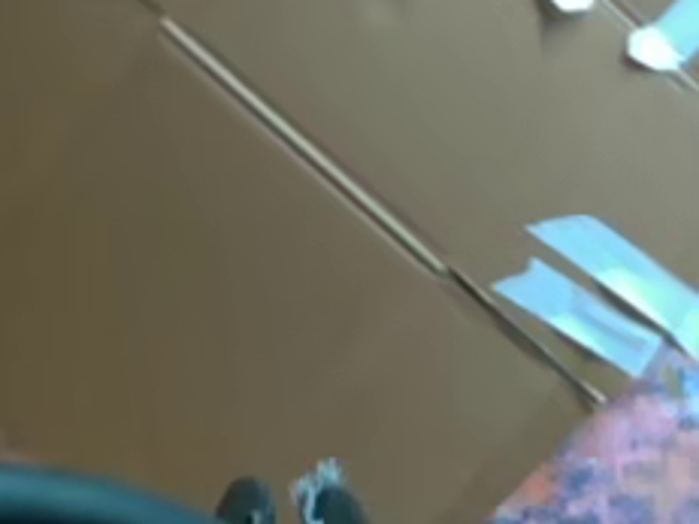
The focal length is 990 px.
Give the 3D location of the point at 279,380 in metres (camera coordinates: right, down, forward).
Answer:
(-0.073, 0.119, 1.020)

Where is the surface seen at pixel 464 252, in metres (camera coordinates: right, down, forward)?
(0.114, -0.011, 0.998)

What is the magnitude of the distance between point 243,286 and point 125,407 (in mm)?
178

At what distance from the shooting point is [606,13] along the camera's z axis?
0.951m

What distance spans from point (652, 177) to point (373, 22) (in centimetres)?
31.7

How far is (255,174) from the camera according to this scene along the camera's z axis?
97.1 cm

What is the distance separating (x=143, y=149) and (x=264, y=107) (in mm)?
127

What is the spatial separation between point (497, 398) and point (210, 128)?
40.2 centimetres

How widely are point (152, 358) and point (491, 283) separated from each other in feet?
1.159

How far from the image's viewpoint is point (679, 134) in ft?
3.217

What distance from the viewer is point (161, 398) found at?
102.0 cm

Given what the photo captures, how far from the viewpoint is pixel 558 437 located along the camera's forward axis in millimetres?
1047

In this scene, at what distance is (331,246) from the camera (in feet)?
3.248

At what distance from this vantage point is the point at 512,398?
103.3cm

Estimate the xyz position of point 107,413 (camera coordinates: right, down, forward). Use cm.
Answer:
(-25.1, 15.5, 102.2)

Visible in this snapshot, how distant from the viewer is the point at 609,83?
3.170 feet

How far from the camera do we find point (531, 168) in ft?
3.220

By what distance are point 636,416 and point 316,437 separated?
0.334 meters
